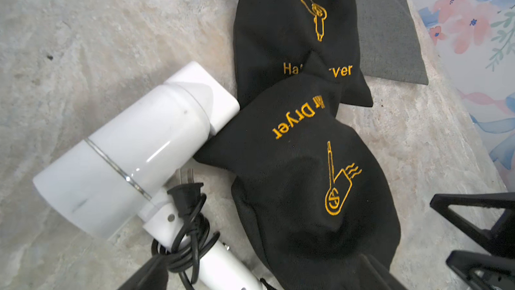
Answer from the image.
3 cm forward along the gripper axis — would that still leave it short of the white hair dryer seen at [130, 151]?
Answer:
Yes
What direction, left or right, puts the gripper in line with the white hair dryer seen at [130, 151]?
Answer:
Left
